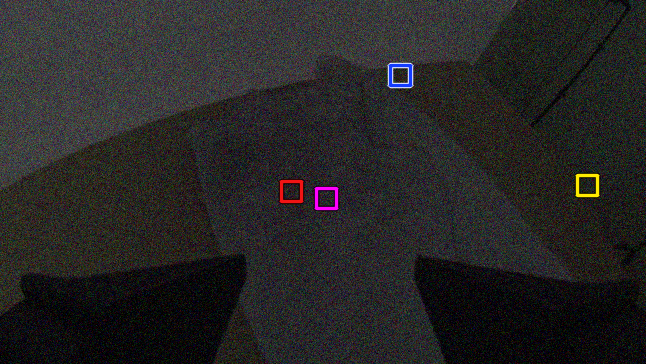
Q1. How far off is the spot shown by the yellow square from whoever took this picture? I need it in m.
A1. ~1.120 m

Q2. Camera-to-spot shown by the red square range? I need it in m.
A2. ~0.225 m

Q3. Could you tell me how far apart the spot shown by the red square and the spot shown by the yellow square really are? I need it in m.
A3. ~1.670 m

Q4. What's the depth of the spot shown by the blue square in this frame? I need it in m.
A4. ~0.383 m

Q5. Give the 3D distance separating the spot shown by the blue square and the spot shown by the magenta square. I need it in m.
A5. ~0.242 m

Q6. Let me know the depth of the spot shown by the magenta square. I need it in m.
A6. ~0.232 m

